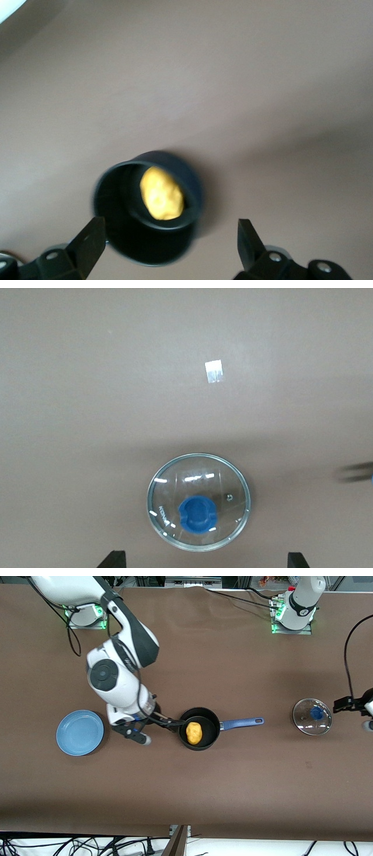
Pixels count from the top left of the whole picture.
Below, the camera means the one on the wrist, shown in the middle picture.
How far forward along the gripper's pointing direction does the lid at (223, 486) sit relative to the gripper's fingertips?
Around 28.4 centimetres to go.

How far does the small white tag at (215, 370) sit from the gripper fingertips?
My estimate: 31.2 centimetres.

Estimate how far the lid at (223, 486) sits to the left or right of the gripper tips.
0.7 centimetres right, roughly.

